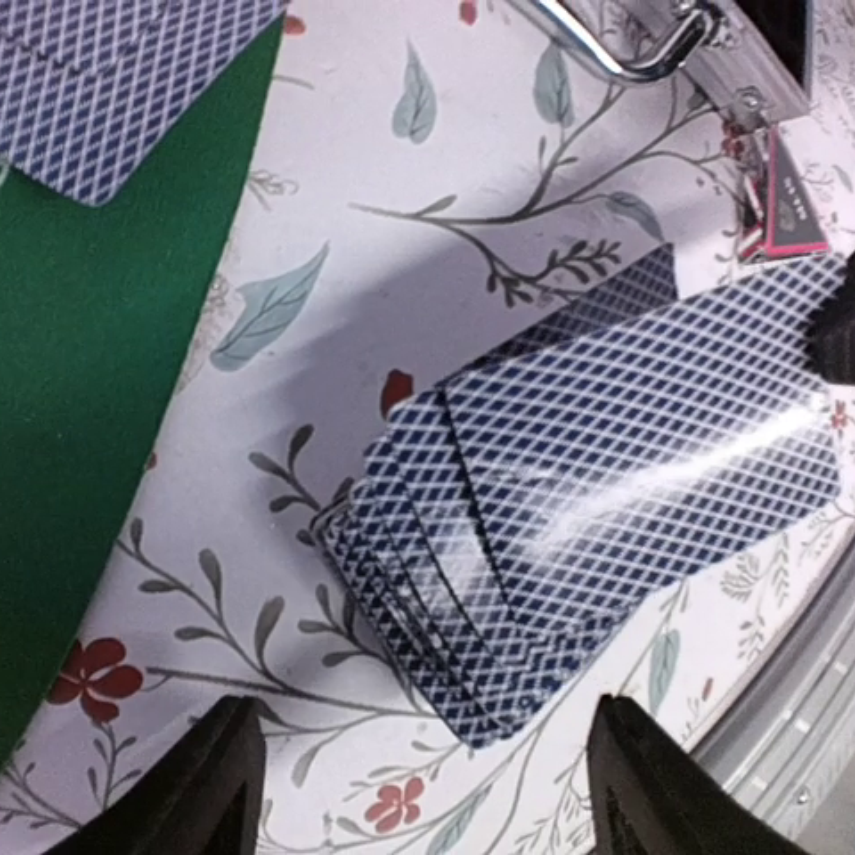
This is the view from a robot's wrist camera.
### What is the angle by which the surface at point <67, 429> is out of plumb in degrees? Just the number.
89

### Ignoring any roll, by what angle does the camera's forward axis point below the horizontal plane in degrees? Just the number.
61

